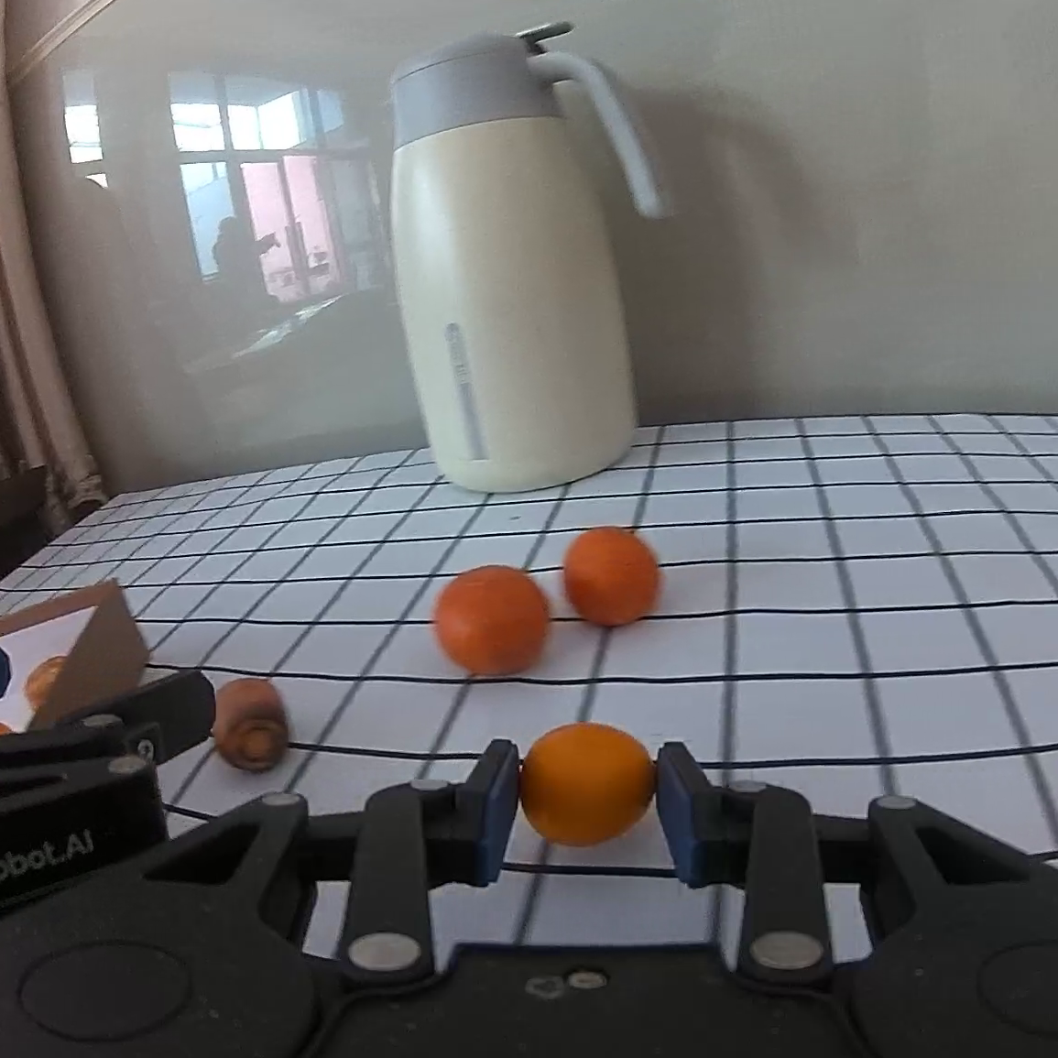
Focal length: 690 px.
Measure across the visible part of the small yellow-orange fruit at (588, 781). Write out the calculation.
True size ≈ 2.6 cm
Edge pixels: (588, 722), (588, 847)
Size in pixels = 847 − 722 = 125 px
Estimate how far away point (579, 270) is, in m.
0.345
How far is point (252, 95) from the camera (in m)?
0.402
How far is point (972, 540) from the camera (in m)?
0.277
